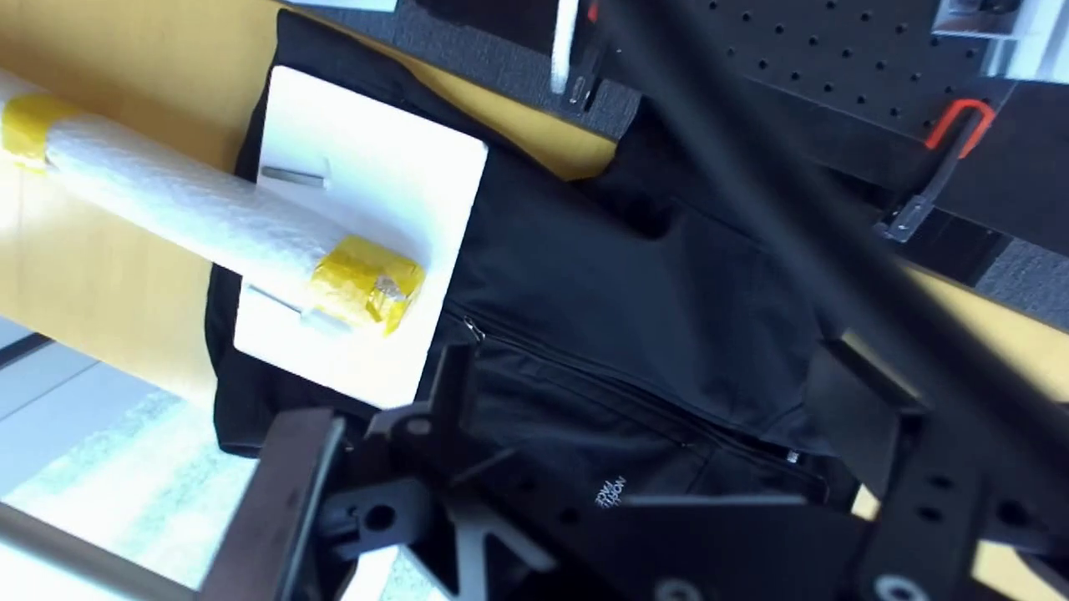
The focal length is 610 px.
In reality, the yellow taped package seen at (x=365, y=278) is 79 mm wide.
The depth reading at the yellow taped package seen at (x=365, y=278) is 507 mm.
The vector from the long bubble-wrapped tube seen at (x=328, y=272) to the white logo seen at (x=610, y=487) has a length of 339 mm.
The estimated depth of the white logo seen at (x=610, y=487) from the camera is 610 mm.
